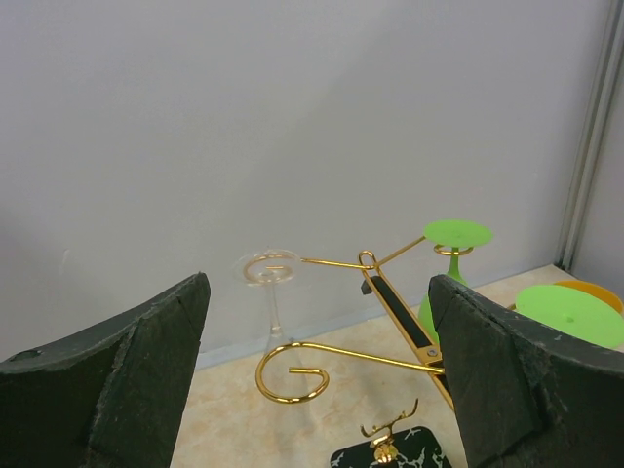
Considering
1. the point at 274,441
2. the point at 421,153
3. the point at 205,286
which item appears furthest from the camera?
the point at 421,153

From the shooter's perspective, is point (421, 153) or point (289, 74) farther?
point (421, 153)

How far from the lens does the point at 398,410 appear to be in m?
0.550

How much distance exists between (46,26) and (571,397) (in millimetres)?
578

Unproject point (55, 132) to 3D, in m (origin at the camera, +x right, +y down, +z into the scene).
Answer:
(-0.334, -0.131, 0.480)

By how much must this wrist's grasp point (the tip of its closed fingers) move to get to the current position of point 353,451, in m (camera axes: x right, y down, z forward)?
(0.045, 0.258, 0.333)

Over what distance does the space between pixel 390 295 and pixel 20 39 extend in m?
0.500

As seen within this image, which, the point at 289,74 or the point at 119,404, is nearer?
the point at 119,404

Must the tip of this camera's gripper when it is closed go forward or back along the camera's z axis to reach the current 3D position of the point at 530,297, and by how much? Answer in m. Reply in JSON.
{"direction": "forward", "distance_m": 0.164}

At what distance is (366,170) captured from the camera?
2.097 feet

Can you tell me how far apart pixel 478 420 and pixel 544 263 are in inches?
35.73

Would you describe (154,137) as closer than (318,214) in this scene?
Yes

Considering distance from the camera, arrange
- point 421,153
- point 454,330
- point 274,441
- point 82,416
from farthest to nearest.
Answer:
point 421,153, point 274,441, point 454,330, point 82,416

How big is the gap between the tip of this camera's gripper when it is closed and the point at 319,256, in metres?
0.533

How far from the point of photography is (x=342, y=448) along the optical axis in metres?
0.506

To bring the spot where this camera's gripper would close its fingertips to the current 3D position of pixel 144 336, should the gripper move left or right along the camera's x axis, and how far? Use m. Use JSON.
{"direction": "left", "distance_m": 0.044}

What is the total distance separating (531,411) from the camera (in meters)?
0.077

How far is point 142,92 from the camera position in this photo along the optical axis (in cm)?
49.2

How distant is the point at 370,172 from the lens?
0.644 meters

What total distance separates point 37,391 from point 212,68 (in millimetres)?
519

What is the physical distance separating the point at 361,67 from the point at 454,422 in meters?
0.527

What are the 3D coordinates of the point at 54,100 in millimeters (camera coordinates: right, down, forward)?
(-325, -165, 466)

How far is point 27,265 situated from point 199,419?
0.333 m

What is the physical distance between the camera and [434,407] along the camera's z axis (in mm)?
551

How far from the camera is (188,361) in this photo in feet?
0.416

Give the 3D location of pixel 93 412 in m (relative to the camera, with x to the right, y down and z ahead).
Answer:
(-0.044, 0.035, 0.074)

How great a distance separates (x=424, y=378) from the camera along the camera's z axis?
0.597 meters
